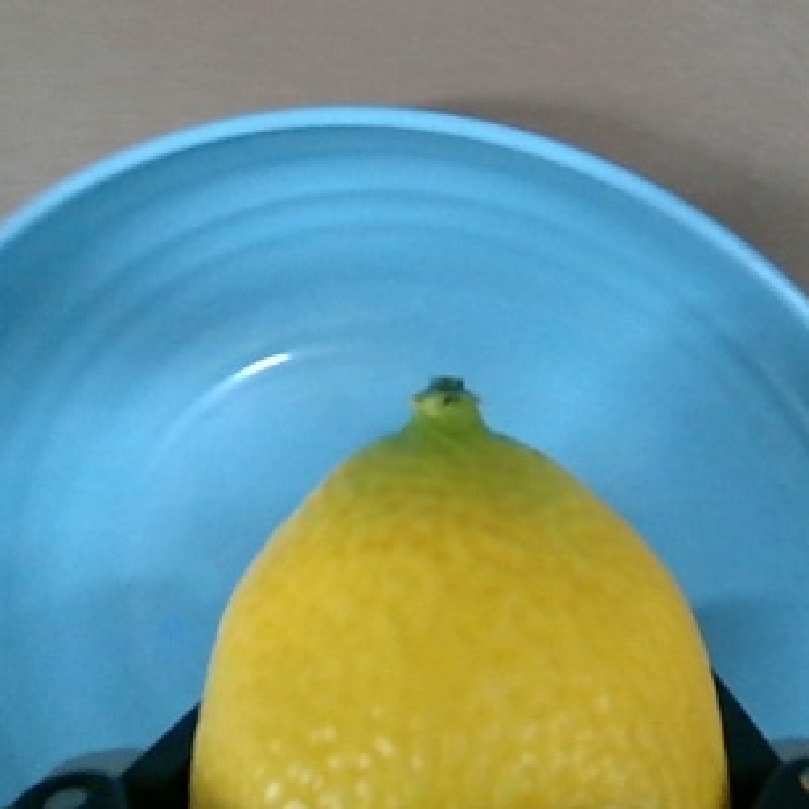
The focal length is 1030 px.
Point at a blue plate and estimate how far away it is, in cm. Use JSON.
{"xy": [91, 424], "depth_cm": 18.3}
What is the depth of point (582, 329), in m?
0.172
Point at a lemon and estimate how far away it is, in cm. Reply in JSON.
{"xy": [461, 720], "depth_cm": 9.5}
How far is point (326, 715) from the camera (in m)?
0.097
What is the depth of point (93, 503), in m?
0.186
